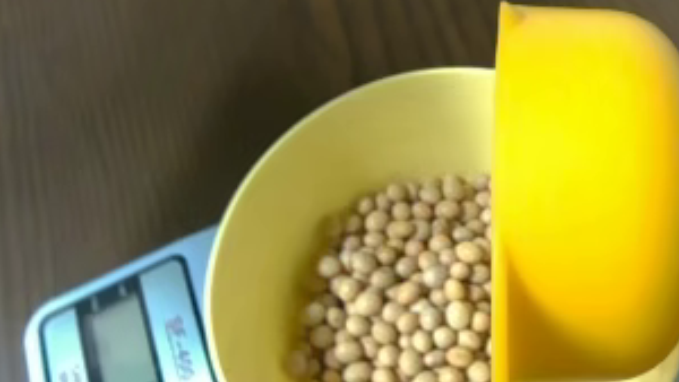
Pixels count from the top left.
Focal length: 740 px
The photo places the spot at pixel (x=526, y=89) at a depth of 3.8 in.
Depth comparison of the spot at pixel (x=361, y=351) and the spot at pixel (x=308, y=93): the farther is the spot at pixel (x=308, y=93).
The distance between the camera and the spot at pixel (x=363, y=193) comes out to 9.0 in.
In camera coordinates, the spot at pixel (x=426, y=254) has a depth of 8.4 in.
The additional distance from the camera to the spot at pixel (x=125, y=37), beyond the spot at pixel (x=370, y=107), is 5.8 in.
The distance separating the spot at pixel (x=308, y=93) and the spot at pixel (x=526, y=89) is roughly 9.0 in.
